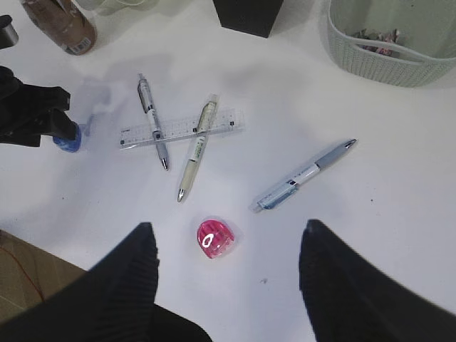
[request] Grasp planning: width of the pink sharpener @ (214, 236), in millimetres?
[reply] 42
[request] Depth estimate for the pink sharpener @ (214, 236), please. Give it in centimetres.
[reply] 40.4
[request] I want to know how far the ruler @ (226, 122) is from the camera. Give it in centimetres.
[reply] 45.4
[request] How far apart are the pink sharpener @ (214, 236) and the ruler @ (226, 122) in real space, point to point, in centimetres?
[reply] 14.6
